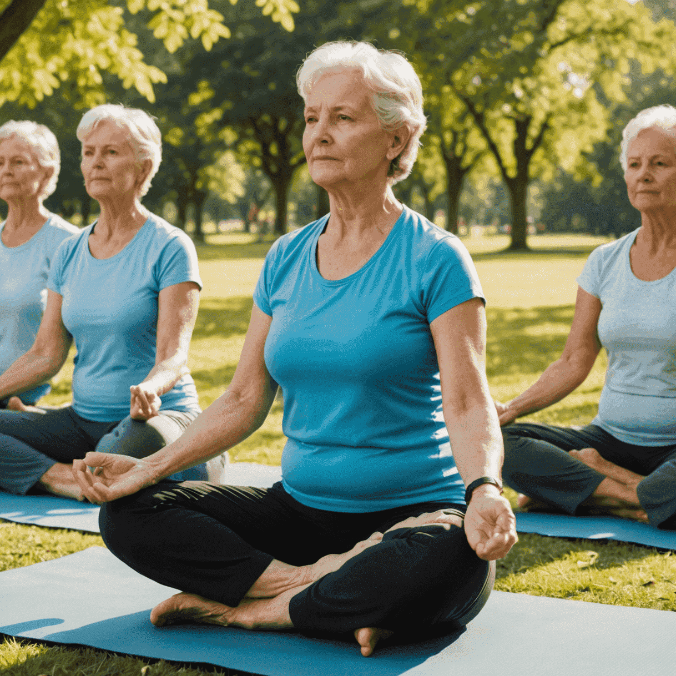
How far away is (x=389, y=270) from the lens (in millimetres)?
3346

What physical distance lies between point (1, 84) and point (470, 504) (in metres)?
13.5

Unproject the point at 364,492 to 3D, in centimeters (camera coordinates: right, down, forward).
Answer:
(9, 52, 335)

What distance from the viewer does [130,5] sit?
13.7m

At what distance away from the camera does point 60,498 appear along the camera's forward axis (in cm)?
562

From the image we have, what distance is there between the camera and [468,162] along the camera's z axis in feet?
151

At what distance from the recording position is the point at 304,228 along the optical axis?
3787 millimetres

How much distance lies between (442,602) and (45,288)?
12.9ft

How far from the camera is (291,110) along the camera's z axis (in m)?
37.3

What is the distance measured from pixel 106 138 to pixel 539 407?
2.72 m

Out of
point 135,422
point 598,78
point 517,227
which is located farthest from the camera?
point 517,227

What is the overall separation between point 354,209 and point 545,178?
4385 cm

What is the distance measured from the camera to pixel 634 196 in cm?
514

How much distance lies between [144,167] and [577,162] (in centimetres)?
3683

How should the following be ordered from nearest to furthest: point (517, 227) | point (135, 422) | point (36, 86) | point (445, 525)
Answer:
point (445, 525), point (135, 422), point (36, 86), point (517, 227)

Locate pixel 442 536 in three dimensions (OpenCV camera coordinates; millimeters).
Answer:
(316, 599, 3020)

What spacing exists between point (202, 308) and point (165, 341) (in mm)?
12115

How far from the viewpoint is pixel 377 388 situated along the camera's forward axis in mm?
3296

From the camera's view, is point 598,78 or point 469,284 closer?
point 469,284

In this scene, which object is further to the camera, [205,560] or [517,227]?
[517,227]

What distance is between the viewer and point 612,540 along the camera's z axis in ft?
15.7

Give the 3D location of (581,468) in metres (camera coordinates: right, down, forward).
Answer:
(1.26, 0.68, 5.18)

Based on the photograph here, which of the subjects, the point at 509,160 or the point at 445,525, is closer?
the point at 445,525
